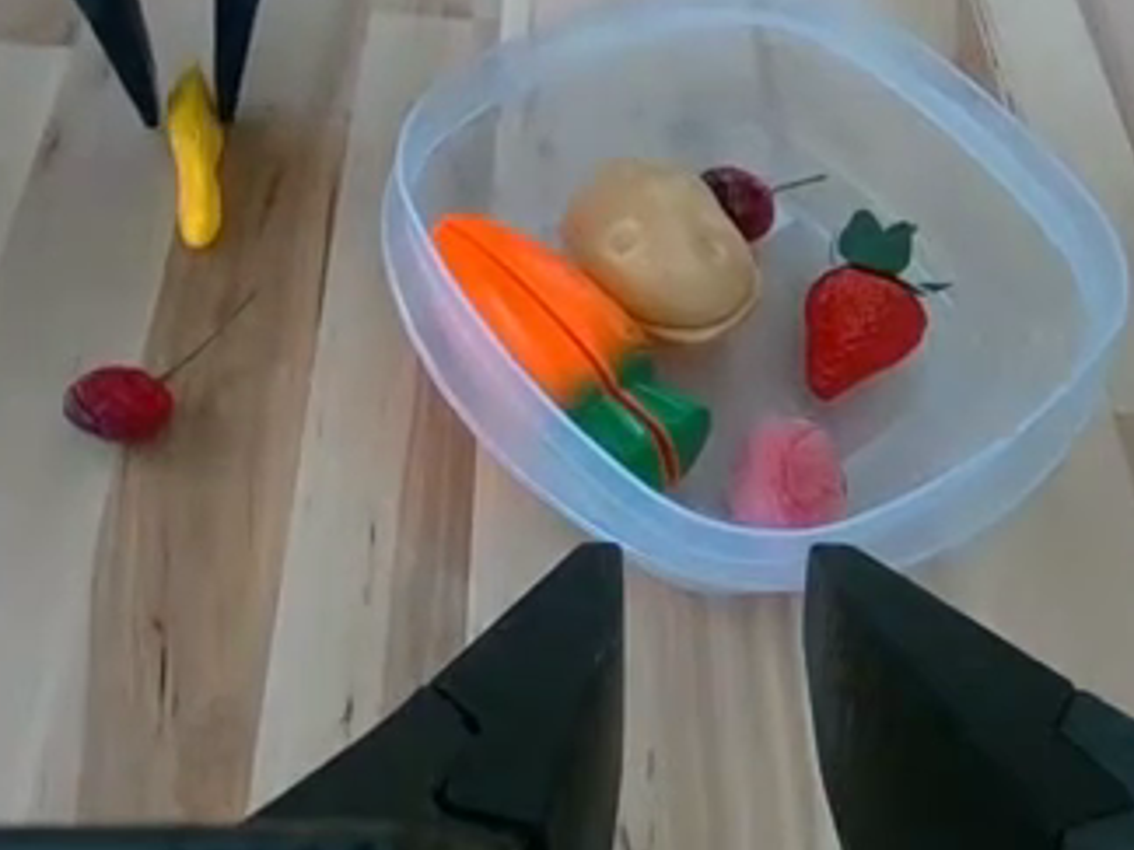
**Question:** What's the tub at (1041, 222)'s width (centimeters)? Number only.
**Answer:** 19.8

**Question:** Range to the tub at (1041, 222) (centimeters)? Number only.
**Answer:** 34.5

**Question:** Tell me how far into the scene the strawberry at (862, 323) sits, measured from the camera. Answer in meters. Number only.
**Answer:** 0.289

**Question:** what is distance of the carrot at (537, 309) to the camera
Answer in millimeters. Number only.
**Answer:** 271

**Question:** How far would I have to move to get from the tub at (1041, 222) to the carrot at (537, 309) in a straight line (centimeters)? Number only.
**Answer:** 16.8

